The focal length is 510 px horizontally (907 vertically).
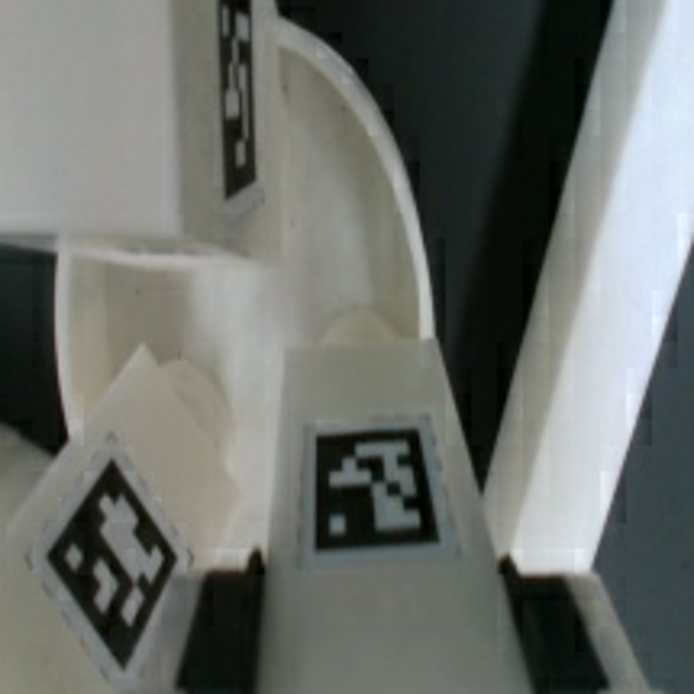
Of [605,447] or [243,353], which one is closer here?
[605,447]

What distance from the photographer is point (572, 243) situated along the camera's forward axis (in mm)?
134

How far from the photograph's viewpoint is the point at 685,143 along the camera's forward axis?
0.377 ft

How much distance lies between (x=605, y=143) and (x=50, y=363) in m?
0.174

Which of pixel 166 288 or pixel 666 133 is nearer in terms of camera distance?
pixel 666 133

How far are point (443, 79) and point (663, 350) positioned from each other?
0.266ft

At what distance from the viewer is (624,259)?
121mm

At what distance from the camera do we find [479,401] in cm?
16.2

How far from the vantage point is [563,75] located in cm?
14.4

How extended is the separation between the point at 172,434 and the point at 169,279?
2.9cm

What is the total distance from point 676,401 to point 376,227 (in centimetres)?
9.8

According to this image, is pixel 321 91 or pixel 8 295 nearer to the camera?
pixel 321 91

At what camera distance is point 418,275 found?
0.131 metres

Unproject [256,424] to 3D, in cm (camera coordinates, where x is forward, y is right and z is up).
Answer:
(16.3, -2.9, -1.4)

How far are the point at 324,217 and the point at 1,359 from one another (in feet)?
0.379

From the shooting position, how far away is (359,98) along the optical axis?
132 mm

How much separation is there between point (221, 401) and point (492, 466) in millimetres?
85

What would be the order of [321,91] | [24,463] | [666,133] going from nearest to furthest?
1. [666,133]
2. [321,91]
3. [24,463]

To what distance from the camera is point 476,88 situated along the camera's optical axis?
0.482ft

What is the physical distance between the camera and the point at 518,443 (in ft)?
0.467

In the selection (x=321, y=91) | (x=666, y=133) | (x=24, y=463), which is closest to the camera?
(x=666, y=133)

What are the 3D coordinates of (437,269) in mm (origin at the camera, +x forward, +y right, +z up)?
(156, 28, 13)

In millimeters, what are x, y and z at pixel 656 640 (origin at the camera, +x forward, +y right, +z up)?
(171, 103, -55)
